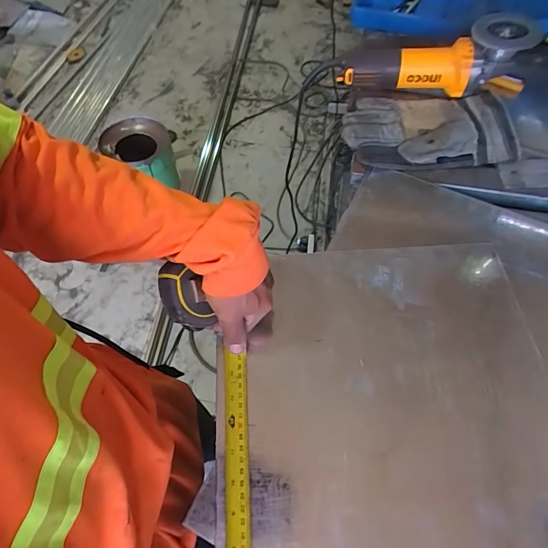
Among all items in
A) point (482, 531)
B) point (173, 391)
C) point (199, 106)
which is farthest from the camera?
point (199, 106)

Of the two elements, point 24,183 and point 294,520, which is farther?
point 294,520

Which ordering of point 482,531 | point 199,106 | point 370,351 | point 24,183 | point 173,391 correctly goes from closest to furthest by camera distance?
1. point 24,183
2. point 482,531
3. point 370,351
4. point 173,391
5. point 199,106

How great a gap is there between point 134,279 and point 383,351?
4.050 ft

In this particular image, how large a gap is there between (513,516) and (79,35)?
9.018ft

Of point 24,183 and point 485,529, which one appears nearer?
point 24,183

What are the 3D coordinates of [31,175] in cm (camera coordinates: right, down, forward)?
(-17.8, -7.2, 27.5)

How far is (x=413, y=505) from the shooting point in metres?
0.339

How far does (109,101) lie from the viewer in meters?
1.922

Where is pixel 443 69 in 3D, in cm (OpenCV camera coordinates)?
(26.8, -32.5, 59.7)

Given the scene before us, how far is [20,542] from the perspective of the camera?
19.8cm

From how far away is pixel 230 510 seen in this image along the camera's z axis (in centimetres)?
34.0

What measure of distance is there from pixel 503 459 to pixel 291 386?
21.2cm

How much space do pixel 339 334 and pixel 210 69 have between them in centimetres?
208.4

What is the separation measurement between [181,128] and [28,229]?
1.804 m

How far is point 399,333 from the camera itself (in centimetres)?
42.4

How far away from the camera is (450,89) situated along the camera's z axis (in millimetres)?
617

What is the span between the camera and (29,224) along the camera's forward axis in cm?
29.0

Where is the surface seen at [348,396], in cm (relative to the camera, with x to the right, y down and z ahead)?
(7.7, 12.8, 39.1)

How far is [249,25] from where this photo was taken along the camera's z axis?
2221 mm

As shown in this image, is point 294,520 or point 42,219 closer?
point 42,219

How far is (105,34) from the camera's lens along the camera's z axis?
7.230 ft

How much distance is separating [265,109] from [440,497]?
193.6 centimetres
